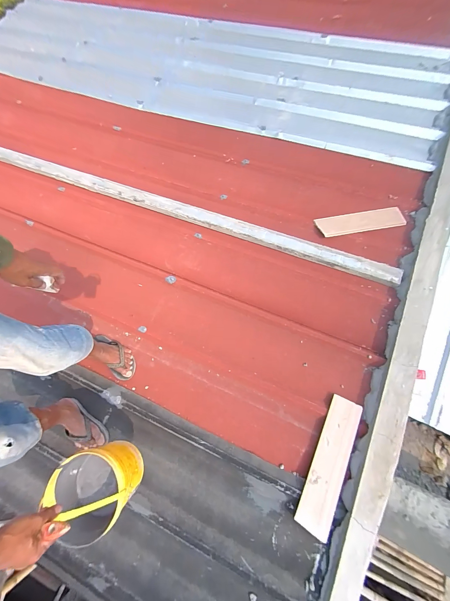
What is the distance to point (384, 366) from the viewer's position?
0.956 m

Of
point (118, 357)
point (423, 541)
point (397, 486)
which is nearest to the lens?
point (118, 357)

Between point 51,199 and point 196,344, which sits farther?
point 51,199

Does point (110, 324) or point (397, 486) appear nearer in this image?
point (110, 324)

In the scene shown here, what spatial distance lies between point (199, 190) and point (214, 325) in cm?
74.5

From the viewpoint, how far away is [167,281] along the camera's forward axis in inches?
45.62

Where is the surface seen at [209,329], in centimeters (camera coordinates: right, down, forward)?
(-6.7, 12.5, 108.8)

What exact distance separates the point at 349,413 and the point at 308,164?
1237 mm

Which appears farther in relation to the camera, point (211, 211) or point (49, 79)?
point (49, 79)

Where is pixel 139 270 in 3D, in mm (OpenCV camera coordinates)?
(-408, -145, 1203)

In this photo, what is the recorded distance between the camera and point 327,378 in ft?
3.190

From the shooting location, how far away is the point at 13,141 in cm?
161.0

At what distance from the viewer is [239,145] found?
1.457 m

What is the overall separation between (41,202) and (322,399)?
5.587ft

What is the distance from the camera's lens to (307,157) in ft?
4.563

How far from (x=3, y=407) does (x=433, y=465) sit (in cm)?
275.0

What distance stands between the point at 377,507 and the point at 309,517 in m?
0.208

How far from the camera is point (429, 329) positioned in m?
1.973

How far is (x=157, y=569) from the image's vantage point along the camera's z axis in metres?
0.796

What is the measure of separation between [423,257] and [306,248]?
0.486 metres

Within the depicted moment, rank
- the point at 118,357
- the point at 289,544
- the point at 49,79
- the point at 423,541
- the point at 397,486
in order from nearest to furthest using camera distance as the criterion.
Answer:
the point at 289,544 → the point at 118,357 → the point at 423,541 → the point at 397,486 → the point at 49,79

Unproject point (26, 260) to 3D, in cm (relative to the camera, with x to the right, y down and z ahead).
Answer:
(-39.6, -8.0, 50.5)

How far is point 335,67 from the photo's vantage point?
1713 mm
